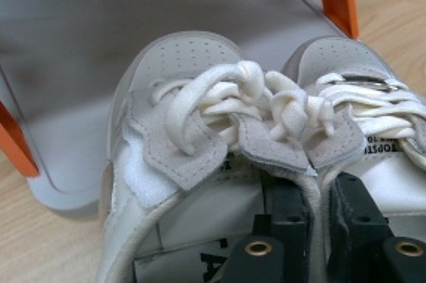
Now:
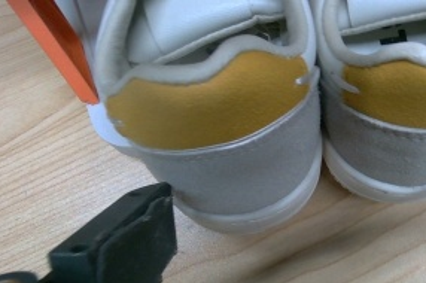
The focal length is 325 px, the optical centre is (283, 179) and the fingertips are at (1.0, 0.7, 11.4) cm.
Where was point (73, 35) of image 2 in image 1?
[13, 121]
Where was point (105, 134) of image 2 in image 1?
[45, 201]
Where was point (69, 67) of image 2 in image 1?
[13, 148]
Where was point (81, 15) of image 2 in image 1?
[18, 105]
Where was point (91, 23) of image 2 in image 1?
[27, 112]
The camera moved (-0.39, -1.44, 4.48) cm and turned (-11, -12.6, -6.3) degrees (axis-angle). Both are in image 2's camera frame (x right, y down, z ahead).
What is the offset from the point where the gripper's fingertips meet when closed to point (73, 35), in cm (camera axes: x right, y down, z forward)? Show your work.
Match in image 1: (13, 121)
Lens distortion: small
Without the rotation = (13, 121) rotated by (11, 12.6, 6.3) degrees = (115, 43)
Shift in x = 115 - 73 = 42 px
Pixels from centre = 115 - 283 = -168 px
Depth = (focal length · move right - pixels from centre · move ahead) / shift = (325 · (-0.39) - (-168) · 4.48) / 42 = (-126.75 - (-752.64)) / 42 = 625.89 / 42 = 14.9 cm
Right of the camera = (x - centre x) · depth / focal length = (73 - 283) · 14.9 / 325 = -9.6 cm
Down from the camera = (y - centre y) · depth / focal length = (35 - 179) · 14.9 / 325 = -6.6 cm
Offset = (right, down, depth) - fingertips = (-9.6, -6.6, 14.9) - (1.0, 0.7, 11.4) = (-10.6, -7.3, 3.5) cm
Between the fingers? no
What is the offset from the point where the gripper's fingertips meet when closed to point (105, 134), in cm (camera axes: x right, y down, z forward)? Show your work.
Match in image 1: (45, 201)
Lens distortion: small
Without the rotation = (45, 201) rotated by (11, 12.6, 6.3) degrees = (141, 120)
Shift in x = 141 - 105 = 36 px
Pixels from centre = 141 - 283 = -142 px
Depth = (focal length · move right - pixels from centre · move ahead) / shift = (325 · (-0.39) - (-142) · 4.48) / 36 = (-126.75 - (-636.16)) / 36 = 509.41 / 36 = 14.2 cm
Right of the camera = (x - centre x) · depth / focal length = (105 - 283) · 14.2 / 325 = -7.8 cm
Down from the camera = (y - centre y) · depth / focal length = (134 - 179) · 14.2 / 325 = -2.0 cm
Offset = (right, down, depth) - fingertips = (-7.8, -2.0, 14.2) - (1.0, 0.7, 11.4) = (-8.8, -2.7, 2.8) cm
Between the fingers? no
